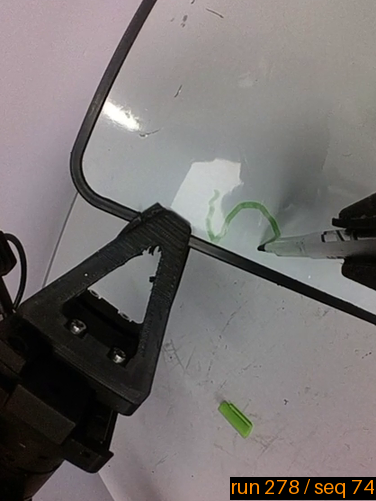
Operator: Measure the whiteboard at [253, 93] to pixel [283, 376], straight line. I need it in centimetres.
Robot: roughly 22.6 cm
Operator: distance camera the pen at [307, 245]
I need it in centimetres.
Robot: roughly 10.7 cm
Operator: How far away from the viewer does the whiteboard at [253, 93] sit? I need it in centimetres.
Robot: roughly 12.5 cm
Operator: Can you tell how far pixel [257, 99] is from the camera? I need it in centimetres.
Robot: roughly 12.6 cm
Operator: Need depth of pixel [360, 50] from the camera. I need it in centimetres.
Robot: roughly 11.8 cm
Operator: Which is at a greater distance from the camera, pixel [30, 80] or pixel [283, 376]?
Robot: pixel [30, 80]
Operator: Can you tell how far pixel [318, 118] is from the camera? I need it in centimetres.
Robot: roughly 13.1 cm
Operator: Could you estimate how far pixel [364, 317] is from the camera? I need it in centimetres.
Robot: roughly 15.5 cm
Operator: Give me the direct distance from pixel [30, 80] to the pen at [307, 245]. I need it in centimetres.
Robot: roughly 51.7 cm
